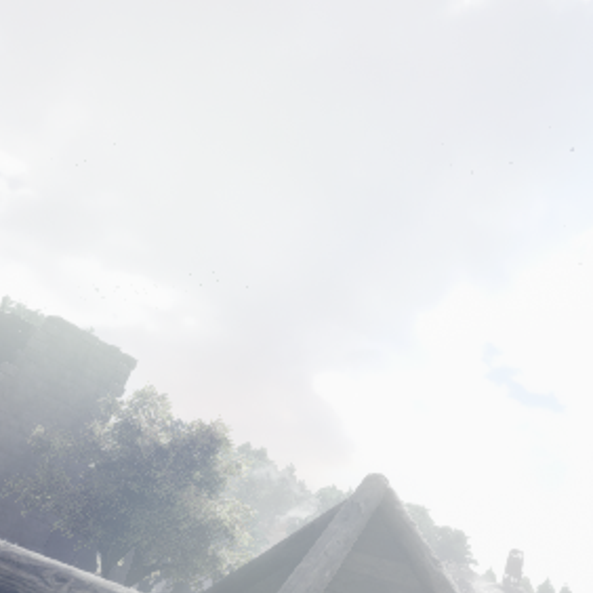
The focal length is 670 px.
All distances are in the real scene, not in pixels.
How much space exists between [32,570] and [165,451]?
16.0 metres

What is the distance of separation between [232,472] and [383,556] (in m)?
11.3

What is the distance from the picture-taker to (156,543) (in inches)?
827

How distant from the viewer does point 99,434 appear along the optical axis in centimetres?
2392

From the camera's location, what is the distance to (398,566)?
10.5 meters

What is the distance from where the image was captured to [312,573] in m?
8.83

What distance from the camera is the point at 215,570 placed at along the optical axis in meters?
22.4

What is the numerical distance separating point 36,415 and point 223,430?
8.08 metres

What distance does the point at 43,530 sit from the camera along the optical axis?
26.5m

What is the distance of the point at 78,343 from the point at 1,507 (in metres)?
6.54

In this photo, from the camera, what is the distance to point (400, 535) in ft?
34.6

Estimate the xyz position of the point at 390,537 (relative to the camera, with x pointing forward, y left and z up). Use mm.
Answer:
(10929, -1552, -3899)

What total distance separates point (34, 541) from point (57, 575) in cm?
2340

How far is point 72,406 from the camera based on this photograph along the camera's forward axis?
90.4 feet

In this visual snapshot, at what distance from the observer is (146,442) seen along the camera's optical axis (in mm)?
20761

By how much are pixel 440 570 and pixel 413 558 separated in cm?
49

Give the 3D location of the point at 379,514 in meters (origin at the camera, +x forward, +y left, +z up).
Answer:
(11.23, -1.42, -3.62)

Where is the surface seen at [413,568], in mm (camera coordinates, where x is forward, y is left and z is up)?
(10089, -1778, -4072)
